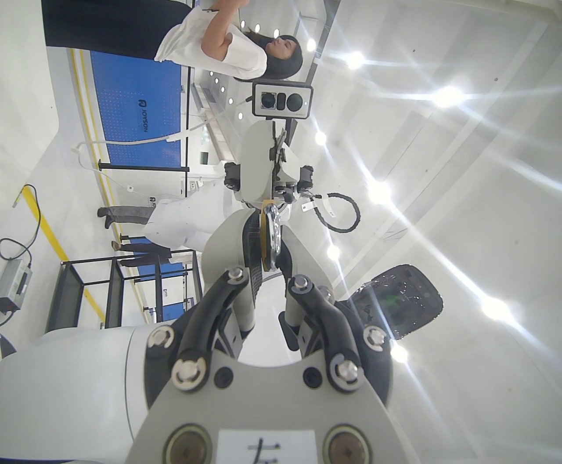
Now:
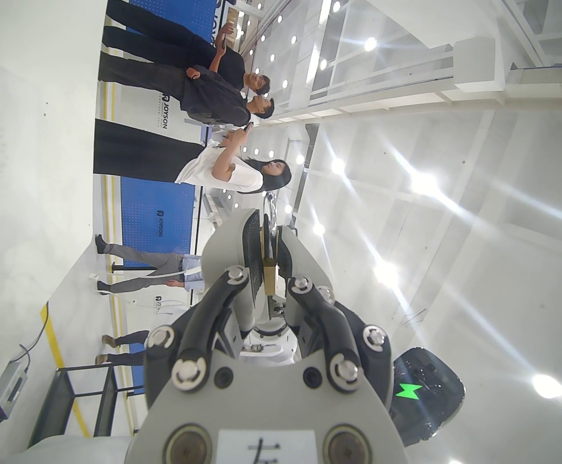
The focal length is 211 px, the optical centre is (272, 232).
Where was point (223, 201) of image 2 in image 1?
[216, 93]
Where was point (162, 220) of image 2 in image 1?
[146, 112]
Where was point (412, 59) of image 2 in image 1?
out of view
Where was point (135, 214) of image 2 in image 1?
[113, 104]
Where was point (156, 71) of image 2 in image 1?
out of view
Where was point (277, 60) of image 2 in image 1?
out of view
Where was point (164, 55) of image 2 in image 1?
out of view
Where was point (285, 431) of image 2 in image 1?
on the gripper
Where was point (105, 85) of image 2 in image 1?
out of view
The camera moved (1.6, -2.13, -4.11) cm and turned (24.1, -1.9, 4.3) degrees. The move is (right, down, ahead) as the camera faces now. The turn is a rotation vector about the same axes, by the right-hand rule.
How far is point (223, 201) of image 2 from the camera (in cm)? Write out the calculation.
In image 1: (216, 93)
Lens distortion: small
With the camera's turn undone = (216, 93) rotated by (-24.1, 1.9, -4.3) degrees = (226, 201)
Shift in x = 226 − 223 = 3 px, too small to triangulate
Depth by eye ≈ 736.0 cm
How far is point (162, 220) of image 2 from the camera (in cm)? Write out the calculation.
In image 1: (146, 112)
Lens distortion: too large to triangulate
Depth by eye ≈ 275.5 cm
